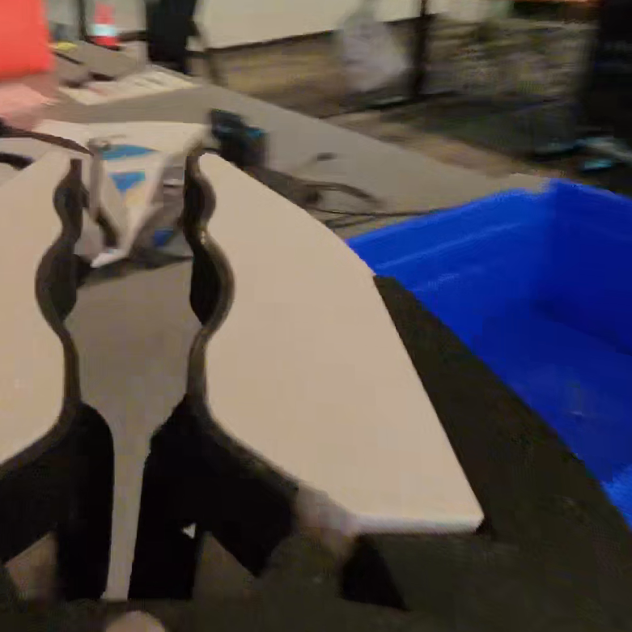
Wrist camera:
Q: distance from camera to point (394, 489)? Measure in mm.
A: ~75 millimetres.
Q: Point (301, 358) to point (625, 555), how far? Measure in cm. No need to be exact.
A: ~4 centimetres.
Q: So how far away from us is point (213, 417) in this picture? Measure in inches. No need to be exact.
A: ~3 inches.
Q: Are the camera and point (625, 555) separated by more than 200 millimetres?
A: Nope.
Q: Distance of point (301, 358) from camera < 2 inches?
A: Nope.
